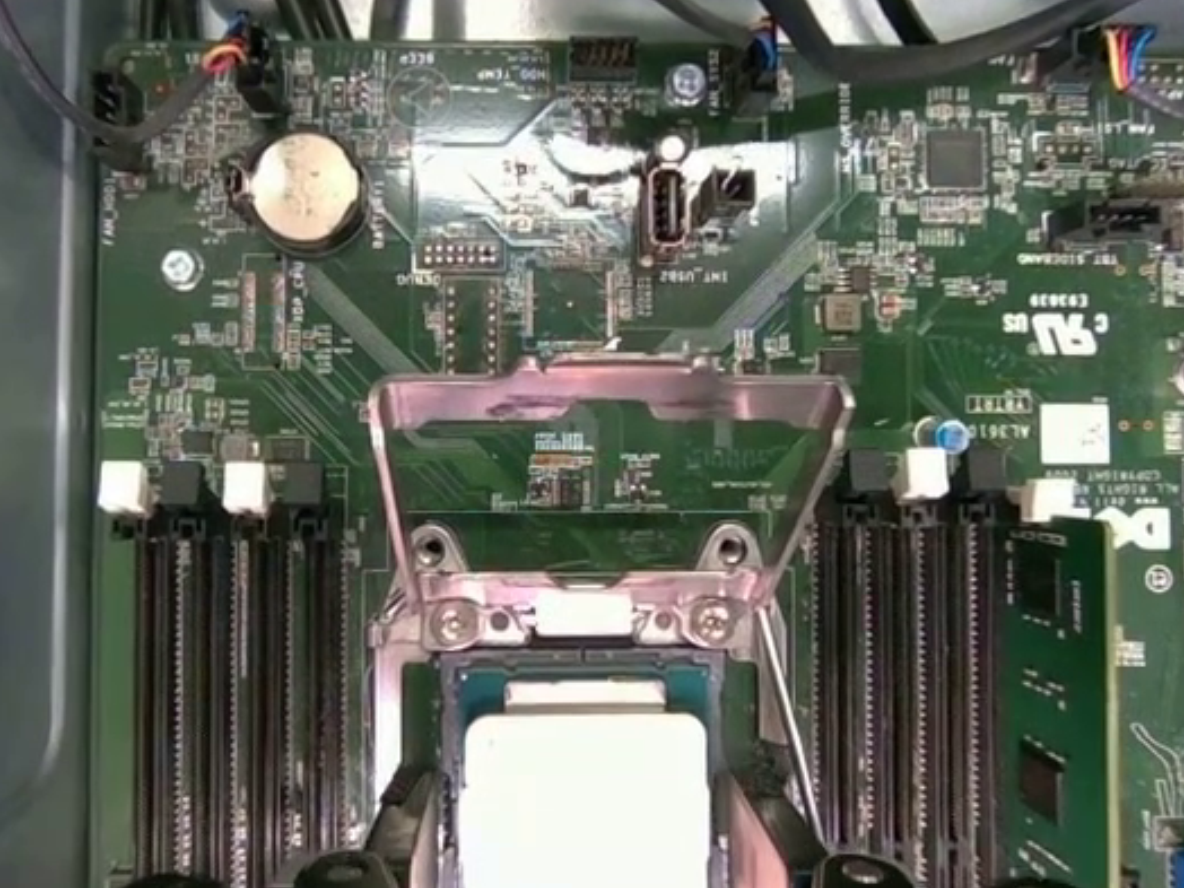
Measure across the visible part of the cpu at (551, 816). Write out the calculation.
Physical size: about 4.4 cm
Edge pixels: (457, 816), (710, 816)
Size in pixels = 710 - 457 = 253 px
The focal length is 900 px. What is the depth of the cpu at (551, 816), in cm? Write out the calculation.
Distance from the camera = focal length * physical size / size in pixels = 900 * 4.4 / 253 = 15.7 cm
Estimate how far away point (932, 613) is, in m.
0.164
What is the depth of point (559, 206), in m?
0.170
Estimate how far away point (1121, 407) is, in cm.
17.0
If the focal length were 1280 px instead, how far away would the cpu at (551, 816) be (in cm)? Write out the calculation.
Distance from the camera = focal length * physical size / size in pixels = 1280 * 4.4 / 253 = 22.3 cm
